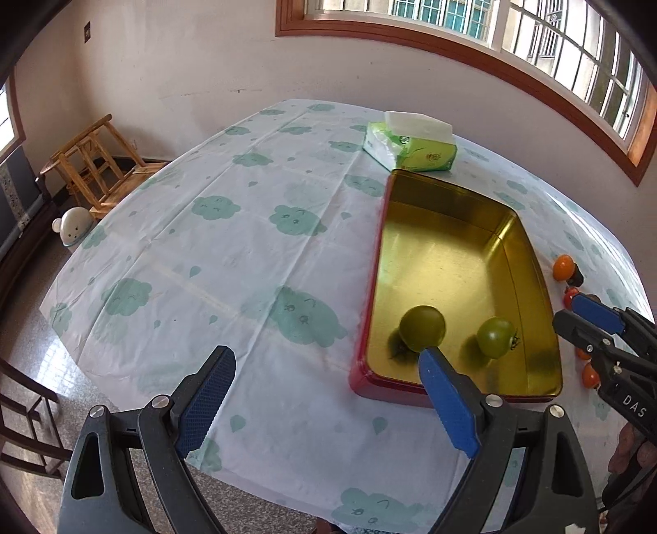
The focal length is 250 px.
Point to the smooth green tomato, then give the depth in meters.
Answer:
[423,329], 0.169 meters

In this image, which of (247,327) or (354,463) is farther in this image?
(247,327)

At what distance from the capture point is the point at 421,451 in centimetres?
14.3

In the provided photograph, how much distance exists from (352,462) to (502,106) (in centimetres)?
95.4

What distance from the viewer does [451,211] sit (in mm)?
287

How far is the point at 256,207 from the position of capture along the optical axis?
0.919ft

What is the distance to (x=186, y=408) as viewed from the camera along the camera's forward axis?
6.4 centimetres

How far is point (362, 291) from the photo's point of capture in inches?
8.72

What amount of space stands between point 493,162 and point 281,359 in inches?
24.00

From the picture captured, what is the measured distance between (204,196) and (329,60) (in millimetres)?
753

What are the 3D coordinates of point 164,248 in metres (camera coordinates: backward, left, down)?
(-0.235, 0.177, -0.034)

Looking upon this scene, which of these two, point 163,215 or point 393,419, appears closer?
point 393,419

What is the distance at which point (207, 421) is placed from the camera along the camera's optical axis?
76mm

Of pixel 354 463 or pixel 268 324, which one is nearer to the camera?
pixel 354 463

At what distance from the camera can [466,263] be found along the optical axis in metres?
0.252

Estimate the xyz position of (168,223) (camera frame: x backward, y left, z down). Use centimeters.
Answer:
(-25.9, 19.3, -6.8)

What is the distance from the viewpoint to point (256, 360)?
178 mm

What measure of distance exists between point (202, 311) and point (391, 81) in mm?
866
